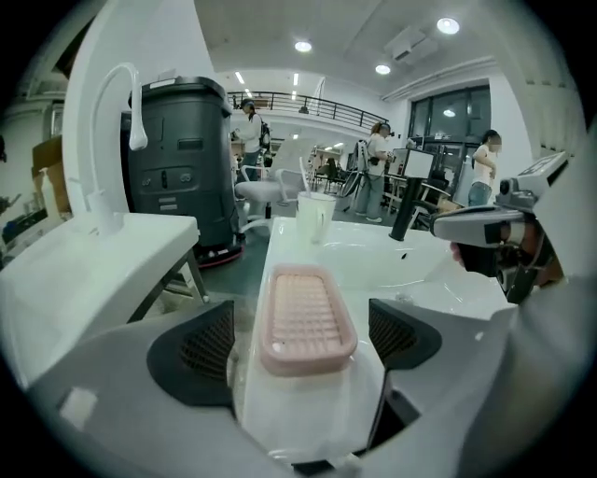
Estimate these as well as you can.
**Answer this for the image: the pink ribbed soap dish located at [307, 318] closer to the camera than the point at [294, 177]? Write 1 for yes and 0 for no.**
1

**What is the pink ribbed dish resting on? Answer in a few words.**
the white sink counter

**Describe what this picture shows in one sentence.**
A gripper's two jaws are positioned around a pink ribbed dish on a white sink counter, with a cup and a black faucet nearby and people standing in a large indoor workspace behind.

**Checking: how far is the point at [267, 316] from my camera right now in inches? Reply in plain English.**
The depth is 4.7 inches.

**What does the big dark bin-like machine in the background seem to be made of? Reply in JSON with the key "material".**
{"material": "plastic"}

